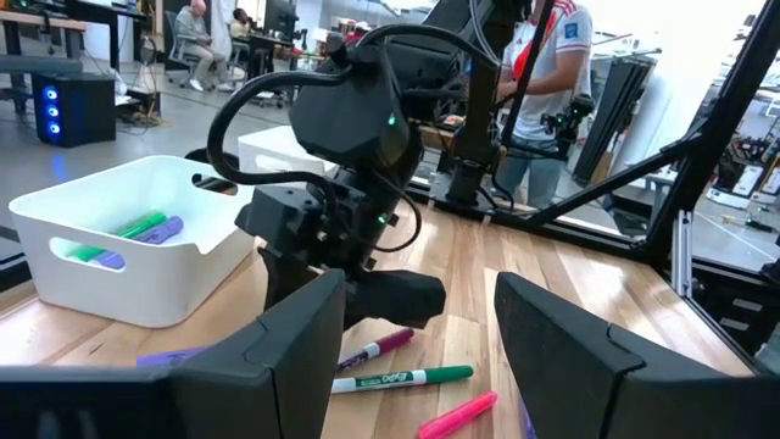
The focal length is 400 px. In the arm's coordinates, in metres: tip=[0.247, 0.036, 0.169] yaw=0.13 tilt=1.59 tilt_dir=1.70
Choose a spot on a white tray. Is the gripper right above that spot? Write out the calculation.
White tray: at (134, 264)
Where the gripper would land: below the image
Offset right in the image ≈ -0.179 m
Offset up in the image ≈ 0.163 m
Image right, in the arm's axes = (cos(yaw), sin(yaw)) = (cos(0.13), sin(0.13)) = (0.992, 0.130)
Image up, in the arm's axes = (-sin(yaw), cos(yaw)) = (-0.130, 0.992)
Move = offset right × image right + offset up × image up = -0.179 × (0.992, 0.130) + 0.163 × (-0.130, 0.992) = (-0.199, 0.138) m
Target = tip + move = (0.247, 0.036) + (-0.199, 0.138) = (0.048, 0.174) m
Distance to move = √((-0.199)² + 0.138²) = 0.242 m
Lined up (within 0.02 m)? 0.242 ≥ 0.02, so no
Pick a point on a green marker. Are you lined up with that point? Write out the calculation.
Green marker: at (402, 381)
Where the gripper would land: below the image
Offset right in the image ≈ 0.034 m
Offset up in the image ≈ 0.162 m
Image right, in the arm's axes = (cos(yaw), sin(yaw)) = (cos(0.13), sin(0.13)) = (0.992, 0.130)
Image up, in the arm's axes = (-sin(yaw), cos(yaw)) = (-0.130, 0.992)
Move = offset right × image right + offset up × image up = 0.034 × (0.992, 0.130) + 0.162 × (-0.130, 0.992) = (0.013, 0.165) m
Target = tip + move = (0.247, 0.036) + (0.013, 0.165) = (0.260, 0.201) m
Distance to move = √(0.013² + 0.165²) = 0.166 m
Lined up (within 0.02 m)? 0.166 ≥ 0.02, so no
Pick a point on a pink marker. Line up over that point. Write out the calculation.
Pink marker: at (457, 414)
Where the gripper would land: below the image
Offset right in the image ≈ 0.075 m
Offset up in the image ≈ 0.136 m
Image right, in the arm's axes = (cos(yaw), sin(yaw)) = (cos(0.13), sin(0.13)) = (0.992, 0.130)
Image up, in the arm's axes = (-sin(yaw), cos(yaw)) = (-0.130, 0.992)
Move = offset right × image right + offset up × image up = 0.075 × (0.992, 0.130) + 0.136 × (-0.130, 0.992) = (0.057, 0.145) m
Target = tip + move = (0.247, 0.036) + (0.057, 0.145) = (0.304, 0.181) m
Distance to move = √(0.057² + 0.145²) = 0.156 m
Lined up to begin with (within 0.02 m)? 0.156 ≥ 0.02, so no
